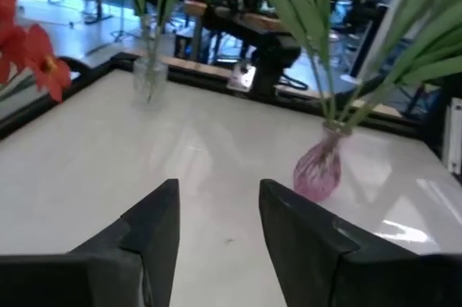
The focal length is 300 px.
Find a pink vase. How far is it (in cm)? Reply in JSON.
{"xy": [316, 174], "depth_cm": 40.1}
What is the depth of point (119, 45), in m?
3.532
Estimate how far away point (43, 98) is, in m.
0.532
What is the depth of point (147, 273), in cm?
6.0
